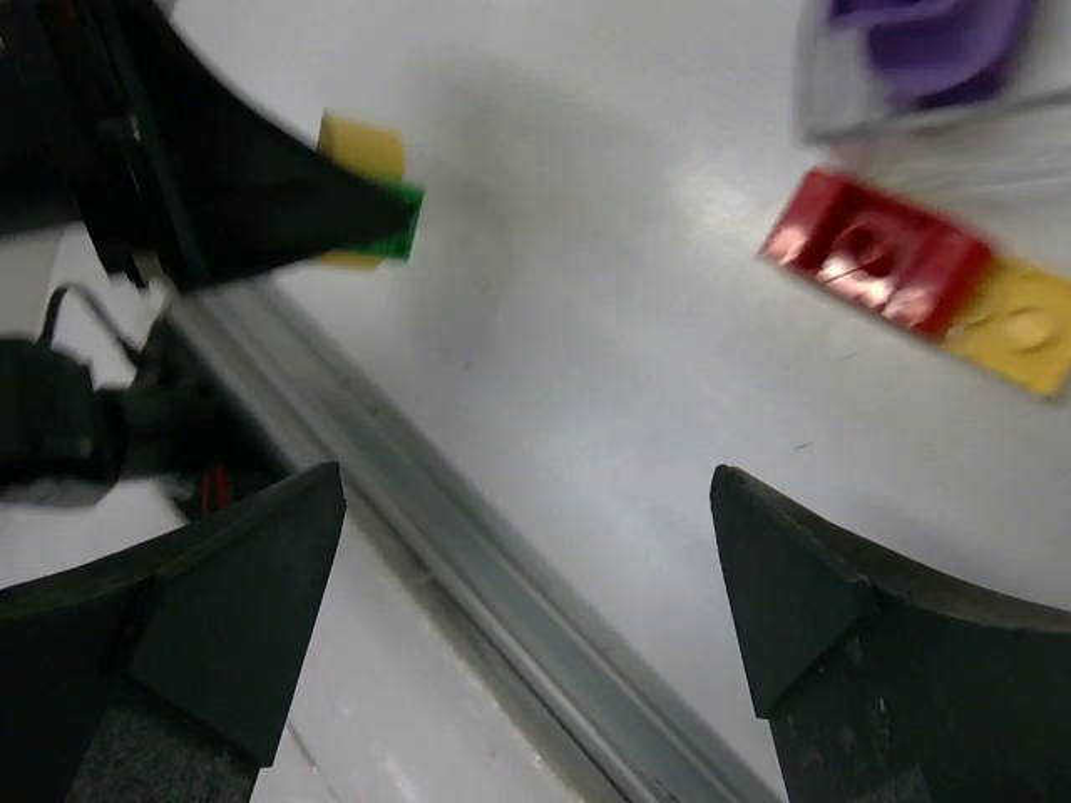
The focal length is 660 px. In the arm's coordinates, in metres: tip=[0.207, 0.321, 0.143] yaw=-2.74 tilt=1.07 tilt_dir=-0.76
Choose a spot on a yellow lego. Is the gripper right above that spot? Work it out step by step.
Yellow lego: at (1013, 330)
Spot straight below the gripper: (731, 463)
Gap right in the image ≈ 0.091 m
Gap up in the image ≈ 0.042 m
Image right, in the arm's axes = (cos(yaw), sin(yaw)) = (cos(-2.74), sin(-2.74)) = (-0.920, -0.391)
Image up, in the arm's axes = (-sin(yaw), cos(yaw)) = (0.391, -0.920)
Move = gap right · image right + gap up · image up = 0.091 · (-0.920, -0.391) + 0.042 · (0.391, -0.920) = (-0.067, -0.074) m
Goal = tip + move = (0.207, 0.321) + (-0.067, -0.074) = (0.140, 0.247) m
Length of the move = √((-0.067)² + (-0.074)²) = 0.100 m
Lined up (within 0.02 m)? 0.100 ≥ 0.02, so no
